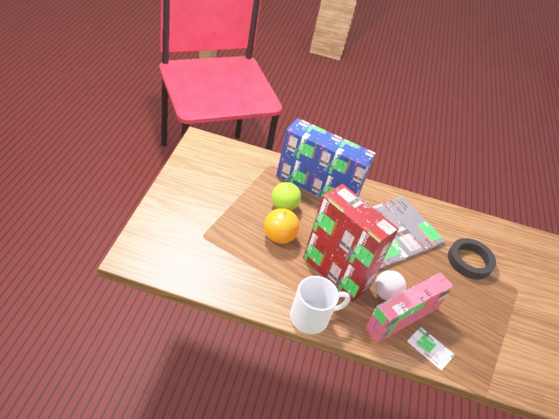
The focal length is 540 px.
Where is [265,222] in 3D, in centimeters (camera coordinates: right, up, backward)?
(-3.1, -2.9, -124.6)

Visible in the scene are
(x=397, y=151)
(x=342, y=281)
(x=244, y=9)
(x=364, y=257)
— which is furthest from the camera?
(x=397, y=151)

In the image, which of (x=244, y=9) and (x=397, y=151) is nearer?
(x=244, y=9)

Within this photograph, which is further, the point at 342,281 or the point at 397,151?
the point at 397,151

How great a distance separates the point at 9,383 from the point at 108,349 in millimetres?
325

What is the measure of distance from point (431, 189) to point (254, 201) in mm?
1607

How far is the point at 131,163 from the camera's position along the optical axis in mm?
2514

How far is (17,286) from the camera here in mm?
1965

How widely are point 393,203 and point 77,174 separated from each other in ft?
5.14

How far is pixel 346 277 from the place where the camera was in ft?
3.82

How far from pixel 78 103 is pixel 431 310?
2.21 metres

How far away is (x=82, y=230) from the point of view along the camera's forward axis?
2198 millimetres

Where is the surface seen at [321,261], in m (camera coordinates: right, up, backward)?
(0.094, -0.115, -1.205)

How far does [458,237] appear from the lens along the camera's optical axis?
138.7 centimetres

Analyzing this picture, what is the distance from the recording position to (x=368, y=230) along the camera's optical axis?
105.9 centimetres

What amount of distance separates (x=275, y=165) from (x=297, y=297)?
0.48 metres

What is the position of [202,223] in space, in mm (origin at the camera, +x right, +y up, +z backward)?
(-183, -32, -1278)

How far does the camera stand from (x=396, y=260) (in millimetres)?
1285

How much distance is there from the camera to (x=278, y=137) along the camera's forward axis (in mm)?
2828

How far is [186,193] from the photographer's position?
1.34 metres

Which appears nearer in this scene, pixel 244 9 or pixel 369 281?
pixel 369 281

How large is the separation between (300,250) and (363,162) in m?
0.25

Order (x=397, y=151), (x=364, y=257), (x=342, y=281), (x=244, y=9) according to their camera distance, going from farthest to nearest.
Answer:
(x=397, y=151)
(x=244, y=9)
(x=342, y=281)
(x=364, y=257)
